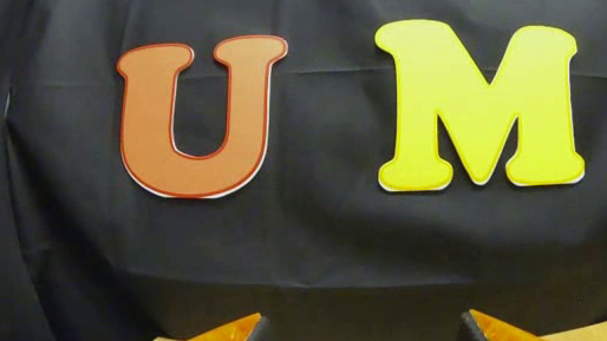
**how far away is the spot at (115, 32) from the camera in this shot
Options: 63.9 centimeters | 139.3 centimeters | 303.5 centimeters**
63.9 centimeters

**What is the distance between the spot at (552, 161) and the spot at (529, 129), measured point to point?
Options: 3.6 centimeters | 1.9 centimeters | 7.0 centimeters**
7.0 centimeters

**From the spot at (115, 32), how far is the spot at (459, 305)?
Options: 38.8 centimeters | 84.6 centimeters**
84.6 centimeters

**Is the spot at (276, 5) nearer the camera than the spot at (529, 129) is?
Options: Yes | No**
No

